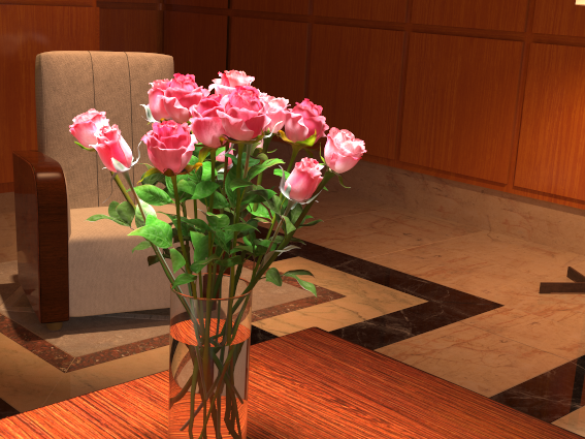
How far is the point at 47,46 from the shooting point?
13.1ft

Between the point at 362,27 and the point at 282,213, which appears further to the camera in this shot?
the point at 362,27

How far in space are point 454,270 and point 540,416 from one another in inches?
61.2

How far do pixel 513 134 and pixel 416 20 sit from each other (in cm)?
90

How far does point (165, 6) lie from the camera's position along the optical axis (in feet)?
22.9

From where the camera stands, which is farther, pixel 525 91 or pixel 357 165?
pixel 357 165

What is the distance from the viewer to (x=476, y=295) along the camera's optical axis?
157 inches

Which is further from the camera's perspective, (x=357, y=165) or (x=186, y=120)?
(x=357, y=165)

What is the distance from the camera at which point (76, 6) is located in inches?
159

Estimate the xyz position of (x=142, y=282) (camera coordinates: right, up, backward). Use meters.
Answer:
(-0.55, -0.23, -3.38)

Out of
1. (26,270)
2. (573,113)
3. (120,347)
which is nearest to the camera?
(120,347)

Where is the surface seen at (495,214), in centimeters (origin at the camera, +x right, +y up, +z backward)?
(113, 3, -509)

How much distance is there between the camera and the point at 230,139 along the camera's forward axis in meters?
1.14

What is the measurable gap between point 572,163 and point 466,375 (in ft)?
6.29

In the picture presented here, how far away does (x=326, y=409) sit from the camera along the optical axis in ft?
5.24

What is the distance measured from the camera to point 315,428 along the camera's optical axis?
153 cm

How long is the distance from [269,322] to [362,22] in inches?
104

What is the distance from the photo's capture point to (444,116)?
5.20 m

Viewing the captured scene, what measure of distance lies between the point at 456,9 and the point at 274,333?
2461 millimetres

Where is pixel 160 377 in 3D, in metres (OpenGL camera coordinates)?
(-0.25, -0.29, -1.69)

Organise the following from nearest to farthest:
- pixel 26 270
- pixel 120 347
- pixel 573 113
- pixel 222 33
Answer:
pixel 120 347, pixel 26 270, pixel 573 113, pixel 222 33

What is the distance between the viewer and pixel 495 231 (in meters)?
5.10

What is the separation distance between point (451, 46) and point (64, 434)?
4.07 metres
